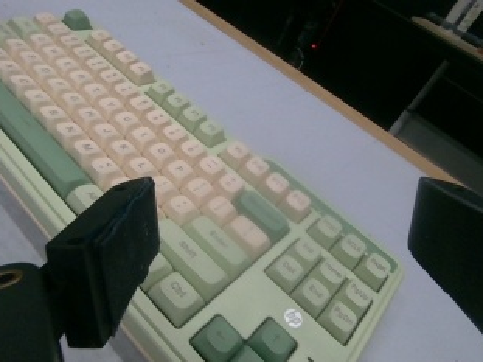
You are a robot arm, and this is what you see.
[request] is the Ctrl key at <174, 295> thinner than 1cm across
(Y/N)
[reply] N
